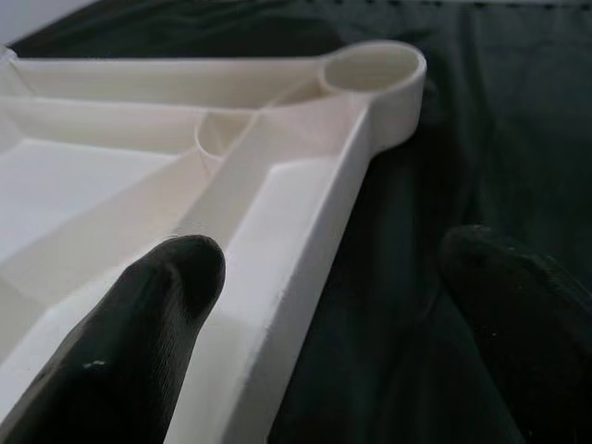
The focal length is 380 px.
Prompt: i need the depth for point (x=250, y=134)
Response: Around 7.6 inches

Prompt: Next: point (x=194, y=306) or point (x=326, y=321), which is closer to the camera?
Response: Point (x=194, y=306)

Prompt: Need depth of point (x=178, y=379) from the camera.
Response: Around 3.0 inches

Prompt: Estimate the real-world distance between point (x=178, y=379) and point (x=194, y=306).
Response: Around 0.6 inches

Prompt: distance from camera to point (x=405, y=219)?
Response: Around 6.8 inches

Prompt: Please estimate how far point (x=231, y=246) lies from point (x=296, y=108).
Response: Around 3.1 inches

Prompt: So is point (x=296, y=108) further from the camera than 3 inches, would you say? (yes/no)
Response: Yes

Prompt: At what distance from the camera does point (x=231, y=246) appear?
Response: Around 6.7 inches

